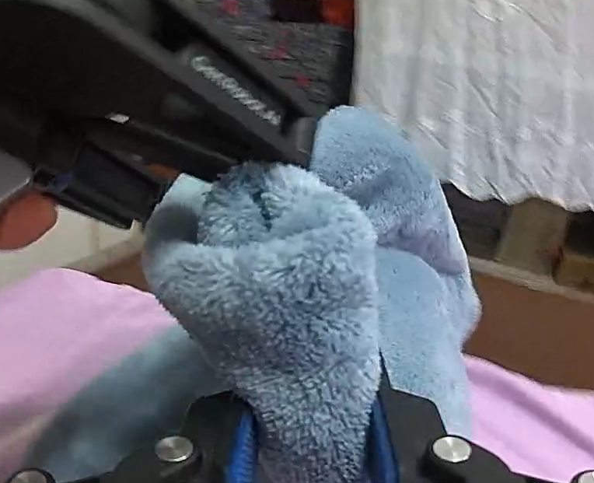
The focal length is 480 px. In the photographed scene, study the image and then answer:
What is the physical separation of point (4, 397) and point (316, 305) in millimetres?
304

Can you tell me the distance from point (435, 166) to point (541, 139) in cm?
25.5

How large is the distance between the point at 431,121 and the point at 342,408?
1033 millimetres

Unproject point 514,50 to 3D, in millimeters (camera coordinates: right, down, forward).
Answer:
(471, -418, 905)

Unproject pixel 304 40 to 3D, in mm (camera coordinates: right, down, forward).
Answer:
(19, -575, 1288)

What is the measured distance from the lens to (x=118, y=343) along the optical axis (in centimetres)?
36.6

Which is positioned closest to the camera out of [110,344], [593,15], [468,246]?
[110,344]

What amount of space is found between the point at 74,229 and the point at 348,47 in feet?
3.082

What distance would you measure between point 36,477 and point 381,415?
0.218ft

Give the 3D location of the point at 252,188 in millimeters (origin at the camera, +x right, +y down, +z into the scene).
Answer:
(-9, -11, 97)

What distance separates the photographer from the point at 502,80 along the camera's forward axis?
93.7cm

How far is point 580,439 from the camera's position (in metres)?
0.290

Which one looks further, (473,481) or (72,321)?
(72,321)

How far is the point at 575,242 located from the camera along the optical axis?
3.571 ft

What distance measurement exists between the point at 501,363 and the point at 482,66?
775mm

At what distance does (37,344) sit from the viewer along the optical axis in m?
0.342

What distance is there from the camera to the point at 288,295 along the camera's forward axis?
86 mm

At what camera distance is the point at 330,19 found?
4.396ft

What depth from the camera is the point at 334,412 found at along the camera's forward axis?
0.090 metres

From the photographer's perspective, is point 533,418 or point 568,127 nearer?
point 533,418

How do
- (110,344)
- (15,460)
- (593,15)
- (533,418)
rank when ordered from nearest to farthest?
1. (15,460)
2. (533,418)
3. (110,344)
4. (593,15)

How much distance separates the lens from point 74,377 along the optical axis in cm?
31.6
